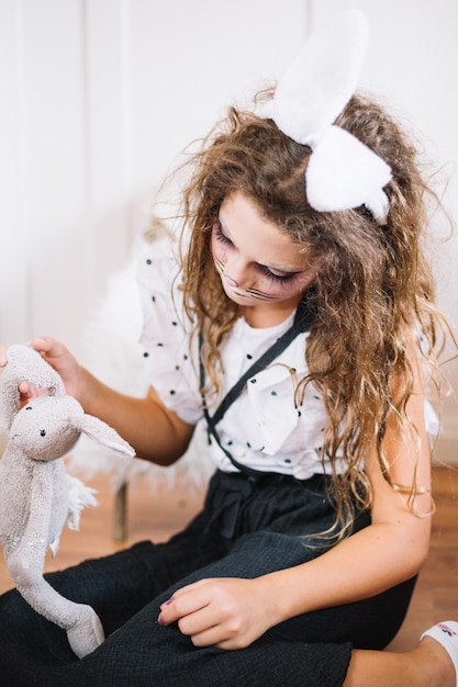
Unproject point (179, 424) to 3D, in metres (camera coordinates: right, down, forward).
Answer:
(-0.06, 0.10, 1.05)

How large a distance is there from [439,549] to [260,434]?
1.51ft

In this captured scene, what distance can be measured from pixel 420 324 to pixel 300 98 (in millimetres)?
297

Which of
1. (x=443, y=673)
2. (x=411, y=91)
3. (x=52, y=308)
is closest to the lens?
(x=443, y=673)

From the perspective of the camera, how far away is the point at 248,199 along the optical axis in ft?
2.48

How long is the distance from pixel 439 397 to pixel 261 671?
1.13 ft

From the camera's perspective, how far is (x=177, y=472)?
50.3 inches

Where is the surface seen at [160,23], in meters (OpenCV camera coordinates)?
(-0.13, -0.61, 1.57)

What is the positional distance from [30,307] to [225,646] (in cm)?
117

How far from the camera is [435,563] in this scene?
1.21 metres

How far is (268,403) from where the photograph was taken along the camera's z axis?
91 cm

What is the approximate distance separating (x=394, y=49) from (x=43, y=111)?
0.71 metres

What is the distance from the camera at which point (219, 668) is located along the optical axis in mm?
745

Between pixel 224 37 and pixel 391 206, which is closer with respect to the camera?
pixel 391 206

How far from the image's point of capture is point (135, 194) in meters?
1.68

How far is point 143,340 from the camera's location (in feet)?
3.31

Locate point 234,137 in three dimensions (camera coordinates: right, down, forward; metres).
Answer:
(0.01, -0.20, 0.79)

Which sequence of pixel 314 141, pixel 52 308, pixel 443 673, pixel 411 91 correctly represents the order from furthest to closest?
1. pixel 52 308
2. pixel 411 91
3. pixel 443 673
4. pixel 314 141

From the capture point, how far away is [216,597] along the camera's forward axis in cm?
76

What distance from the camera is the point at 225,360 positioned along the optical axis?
3.13ft

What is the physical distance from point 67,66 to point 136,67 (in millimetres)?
144

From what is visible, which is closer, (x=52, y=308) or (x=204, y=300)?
(x=204, y=300)

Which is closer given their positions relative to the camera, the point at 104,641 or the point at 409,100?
the point at 104,641
